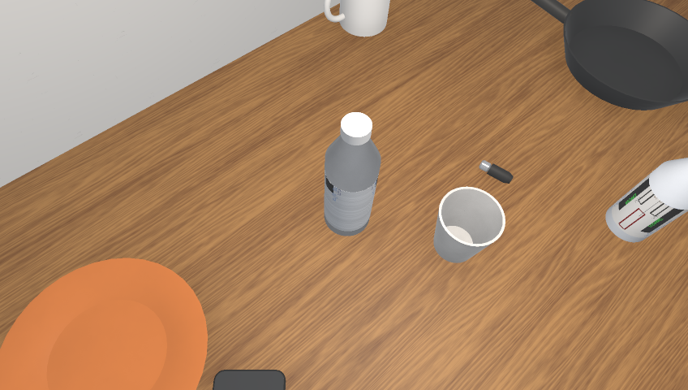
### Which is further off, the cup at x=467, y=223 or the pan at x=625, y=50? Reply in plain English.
Of the pair the cup at x=467, y=223 and the pan at x=625, y=50, the one farther out is the pan.

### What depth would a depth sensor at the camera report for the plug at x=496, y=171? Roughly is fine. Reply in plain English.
Along the camera's viewing axis, the plug at x=496, y=171 is 24 inches out.

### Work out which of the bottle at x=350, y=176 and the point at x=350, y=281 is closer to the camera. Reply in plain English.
From the camera's viewpoint, the closer of the bottle at x=350, y=176 and the point at x=350, y=281 is the bottle at x=350, y=176.

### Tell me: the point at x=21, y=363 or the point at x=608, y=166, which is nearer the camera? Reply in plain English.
From the camera's viewpoint, the closer of the point at x=21, y=363 and the point at x=608, y=166 is the point at x=21, y=363.

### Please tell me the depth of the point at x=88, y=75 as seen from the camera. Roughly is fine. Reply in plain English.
The distance from the camera to the point at x=88, y=75 is 38 inches.

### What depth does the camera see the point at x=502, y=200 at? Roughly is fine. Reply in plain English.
The point at x=502, y=200 lies at roughly 24 inches from the camera.

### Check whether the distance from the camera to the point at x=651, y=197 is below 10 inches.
No

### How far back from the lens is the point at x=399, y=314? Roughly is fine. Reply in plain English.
The depth at the point at x=399, y=314 is 21 inches.

